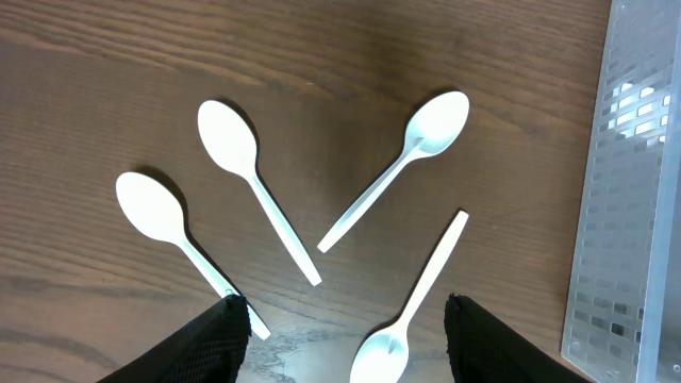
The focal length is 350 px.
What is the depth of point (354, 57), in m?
0.295
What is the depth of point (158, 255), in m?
0.275
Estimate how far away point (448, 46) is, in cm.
29.7
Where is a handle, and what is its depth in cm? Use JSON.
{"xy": [282, 227], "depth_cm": 27.7}
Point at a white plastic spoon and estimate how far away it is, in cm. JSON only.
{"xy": [438, 120], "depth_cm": 27.7}
